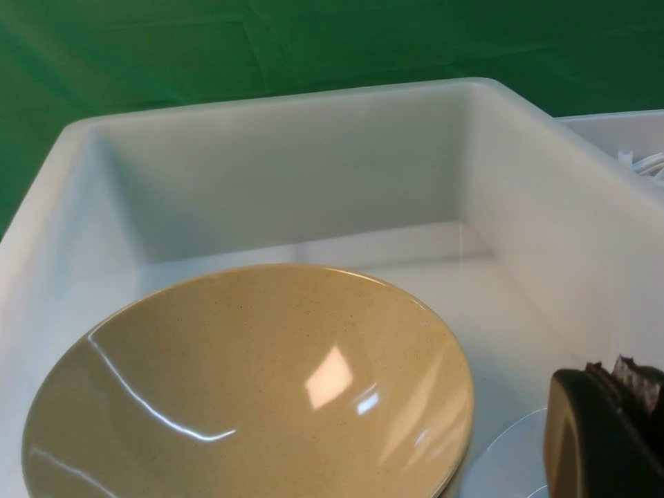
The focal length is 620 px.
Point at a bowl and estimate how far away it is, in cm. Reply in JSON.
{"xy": [254, 386], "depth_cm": 41.3}
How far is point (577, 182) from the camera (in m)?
0.448
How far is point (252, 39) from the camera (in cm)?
59.2
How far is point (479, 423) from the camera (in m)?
0.419
